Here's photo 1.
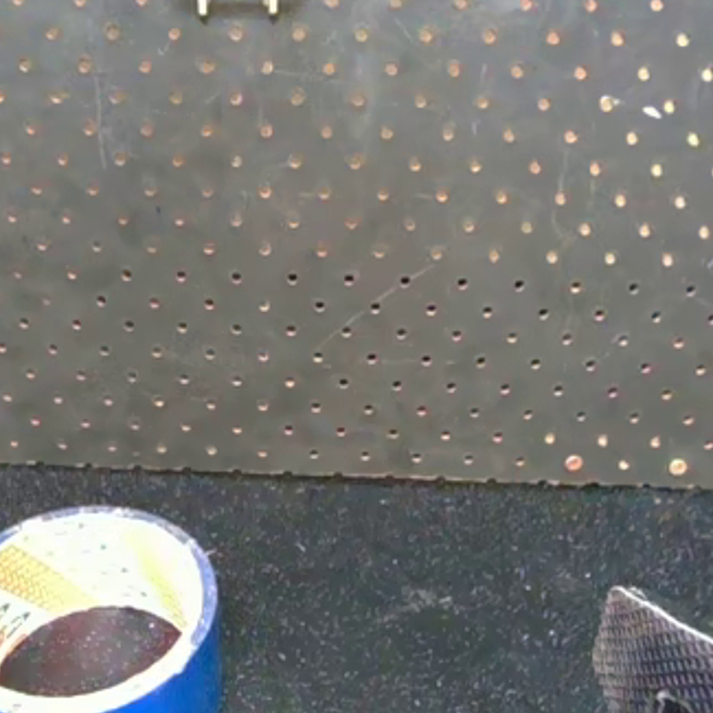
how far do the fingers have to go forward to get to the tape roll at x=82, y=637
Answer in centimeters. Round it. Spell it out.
Twelve centimetres.
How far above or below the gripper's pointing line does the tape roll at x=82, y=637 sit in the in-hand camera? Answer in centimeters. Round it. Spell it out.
Fourteen centimetres down.
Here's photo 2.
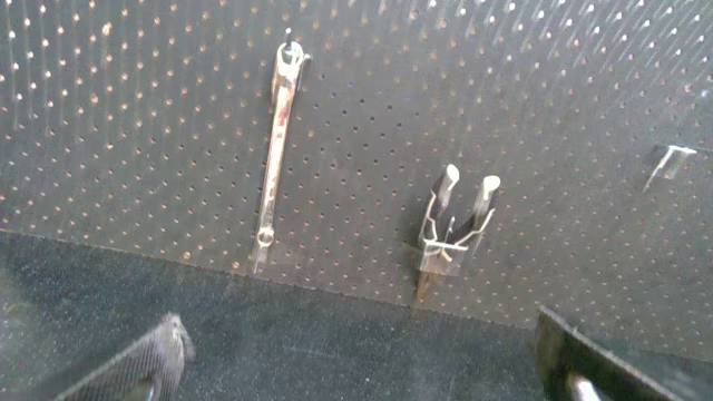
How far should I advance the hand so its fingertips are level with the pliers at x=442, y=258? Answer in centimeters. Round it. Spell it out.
Twenty-six centimetres.
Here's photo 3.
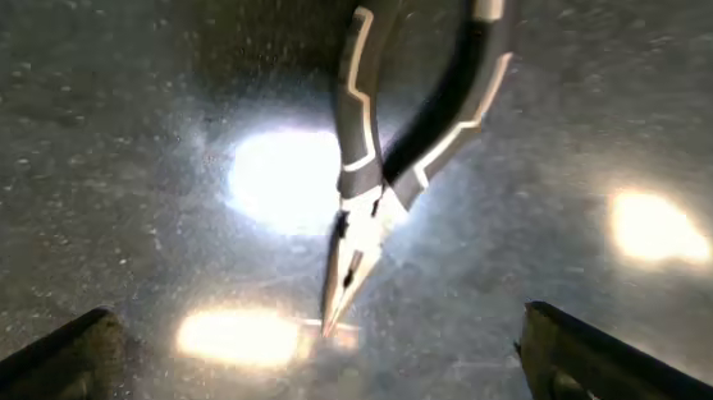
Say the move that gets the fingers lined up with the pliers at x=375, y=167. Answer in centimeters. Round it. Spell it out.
Two centimetres right; zero centimetres up.
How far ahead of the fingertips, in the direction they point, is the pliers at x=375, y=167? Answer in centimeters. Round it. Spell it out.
Nine centimetres.
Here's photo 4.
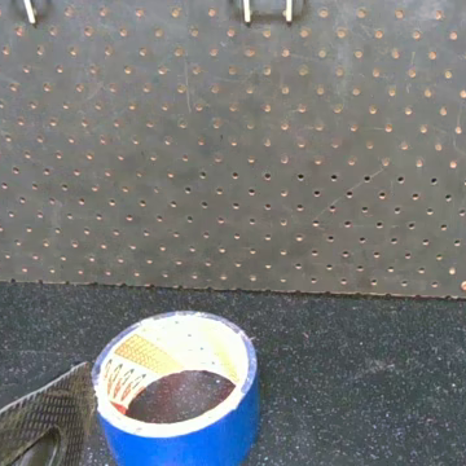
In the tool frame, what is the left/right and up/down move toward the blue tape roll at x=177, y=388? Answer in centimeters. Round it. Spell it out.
Eight centimetres left; fourteen centimetres down.
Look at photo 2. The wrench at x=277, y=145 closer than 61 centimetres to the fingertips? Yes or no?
Yes.
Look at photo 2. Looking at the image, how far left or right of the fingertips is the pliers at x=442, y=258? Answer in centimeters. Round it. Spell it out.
Nine centimetres right.
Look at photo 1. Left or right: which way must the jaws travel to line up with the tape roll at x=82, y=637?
Left.
